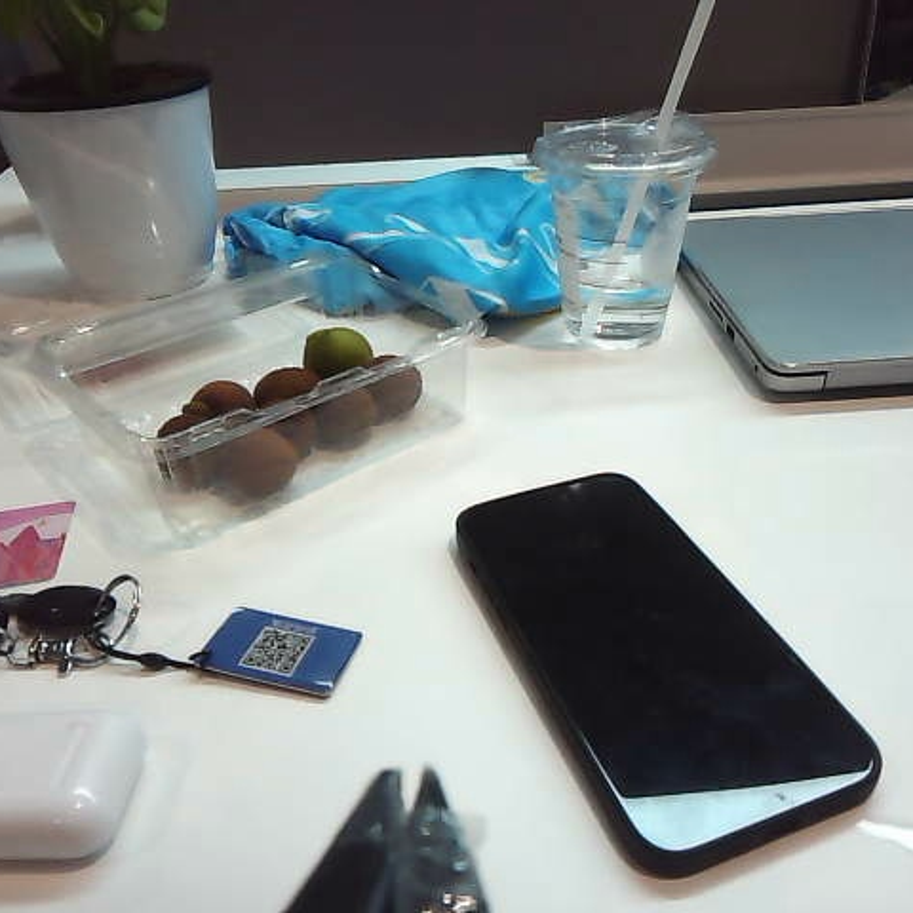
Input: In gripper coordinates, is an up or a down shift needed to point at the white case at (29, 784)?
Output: down
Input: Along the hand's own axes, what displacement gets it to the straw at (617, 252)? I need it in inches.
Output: 2.8 inches to the right / 1.8 inches down / 15.3 inches forward
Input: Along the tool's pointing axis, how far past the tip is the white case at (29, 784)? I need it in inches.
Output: roughly 3.9 inches
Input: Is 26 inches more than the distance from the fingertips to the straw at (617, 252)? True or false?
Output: true
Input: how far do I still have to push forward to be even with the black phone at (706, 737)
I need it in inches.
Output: roughly 4.8 inches
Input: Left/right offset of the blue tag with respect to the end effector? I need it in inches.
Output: 2.7 inches to the left
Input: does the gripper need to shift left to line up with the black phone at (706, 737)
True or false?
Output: false
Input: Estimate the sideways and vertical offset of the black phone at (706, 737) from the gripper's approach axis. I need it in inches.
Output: 2.8 inches to the right / 4.6 inches down
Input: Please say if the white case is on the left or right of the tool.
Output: left
